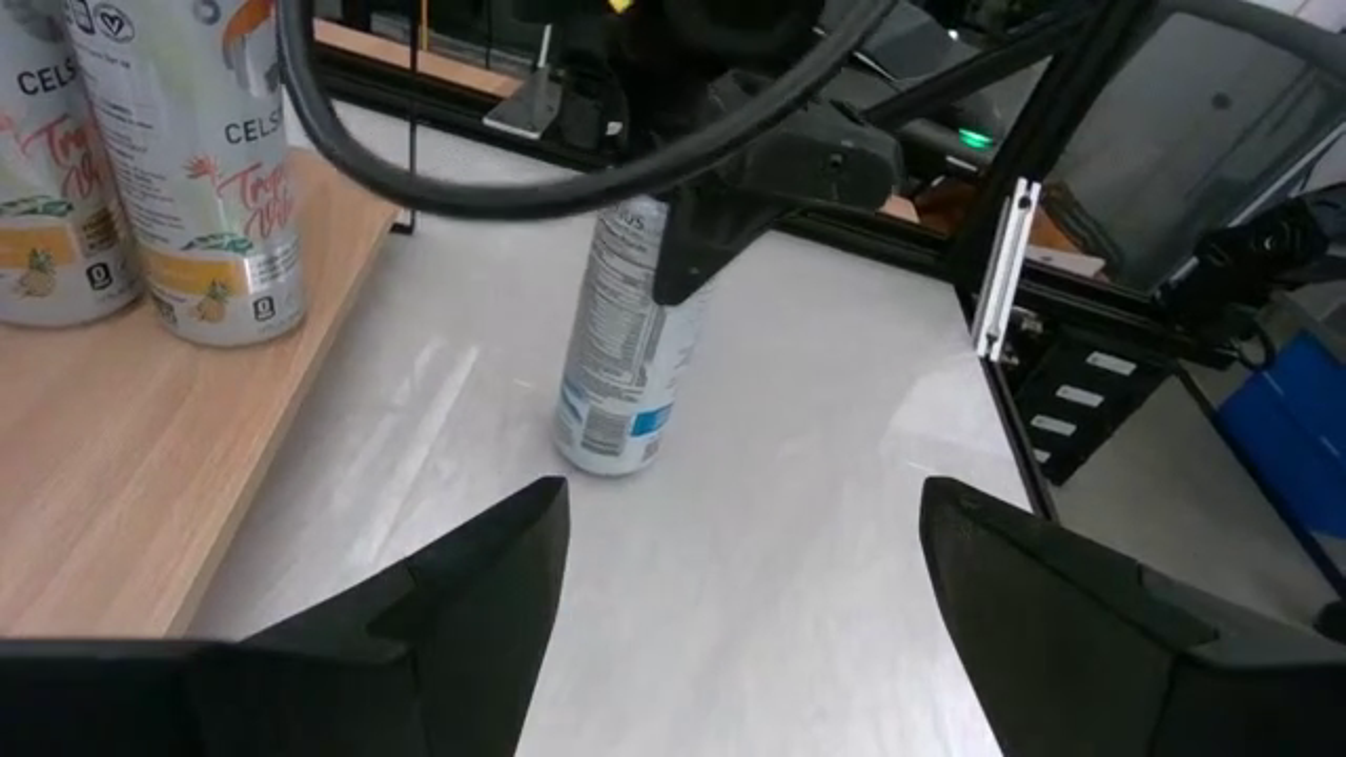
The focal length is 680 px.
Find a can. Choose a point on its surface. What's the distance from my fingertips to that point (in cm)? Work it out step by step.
Where the fingertips would meet: at (742, 504), depth ≈ 11.0 cm
Can: at (615, 360), depth ≈ 28.2 cm
Ahead = object depth - fingertip depth = 28.2 - 11.0 = 17.2 cm
Right of the fingertips ≈ -3.7 cm
Down from the fingertips ≈ -2.9 cm
Total distance = sqrt(ahead^2 + right^2 + down^2) = sqrt(17.2^2 + (-3.7)^2 + (-2.9)^2) = 17.8 cm
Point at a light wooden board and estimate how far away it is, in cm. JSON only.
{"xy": [129, 421], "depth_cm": 24.9}
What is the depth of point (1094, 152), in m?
2.69
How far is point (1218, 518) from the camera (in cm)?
178.1
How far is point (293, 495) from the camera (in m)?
0.29
